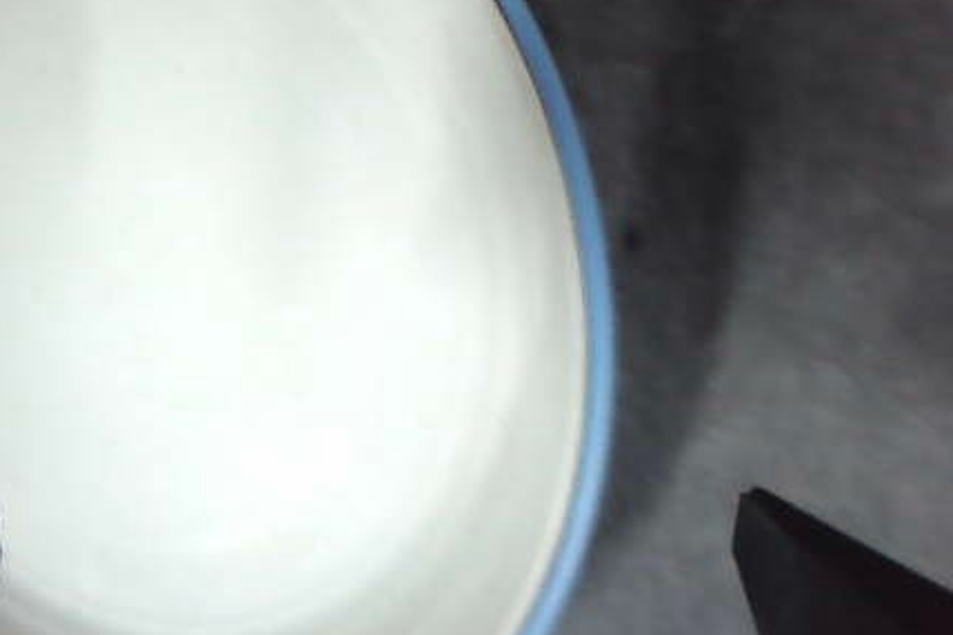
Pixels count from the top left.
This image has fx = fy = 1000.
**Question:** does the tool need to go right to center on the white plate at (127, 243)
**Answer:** No.

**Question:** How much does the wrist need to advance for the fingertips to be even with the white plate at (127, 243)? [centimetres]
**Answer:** Approx. 9.0 cm.

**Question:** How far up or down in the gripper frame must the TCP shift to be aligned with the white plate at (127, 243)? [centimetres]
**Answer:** About 0.6 cm up.

